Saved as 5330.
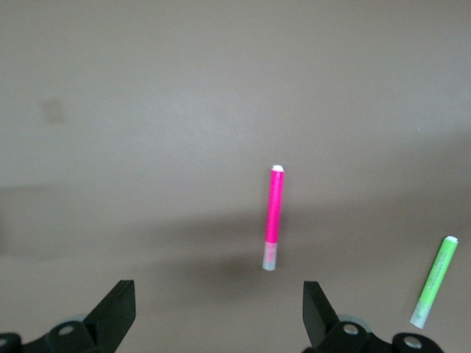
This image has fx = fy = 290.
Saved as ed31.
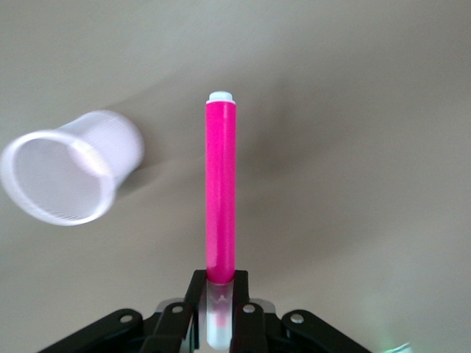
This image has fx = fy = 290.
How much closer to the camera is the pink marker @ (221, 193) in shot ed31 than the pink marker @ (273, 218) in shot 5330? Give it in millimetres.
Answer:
217 mm
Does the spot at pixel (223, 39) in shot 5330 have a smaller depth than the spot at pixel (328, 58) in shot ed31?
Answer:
No
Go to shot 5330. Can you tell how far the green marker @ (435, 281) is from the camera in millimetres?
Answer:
378 mm
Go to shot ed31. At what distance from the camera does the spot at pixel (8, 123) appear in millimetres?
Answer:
317 mm
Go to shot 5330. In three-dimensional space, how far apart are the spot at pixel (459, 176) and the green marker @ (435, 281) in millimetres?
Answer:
147 mm
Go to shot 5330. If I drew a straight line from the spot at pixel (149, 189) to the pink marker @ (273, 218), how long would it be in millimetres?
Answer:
157 mm
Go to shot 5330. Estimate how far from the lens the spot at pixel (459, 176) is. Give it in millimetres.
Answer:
385 mm
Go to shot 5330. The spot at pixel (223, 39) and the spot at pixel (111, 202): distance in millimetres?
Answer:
241 mm
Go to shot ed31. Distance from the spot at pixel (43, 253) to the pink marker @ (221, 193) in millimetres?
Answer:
389 mm
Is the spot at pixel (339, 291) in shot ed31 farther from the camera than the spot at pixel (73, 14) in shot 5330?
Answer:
Yes
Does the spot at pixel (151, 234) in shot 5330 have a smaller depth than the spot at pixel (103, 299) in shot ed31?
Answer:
Yes
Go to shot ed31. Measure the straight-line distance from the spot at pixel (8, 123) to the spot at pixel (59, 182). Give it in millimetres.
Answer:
101 mm
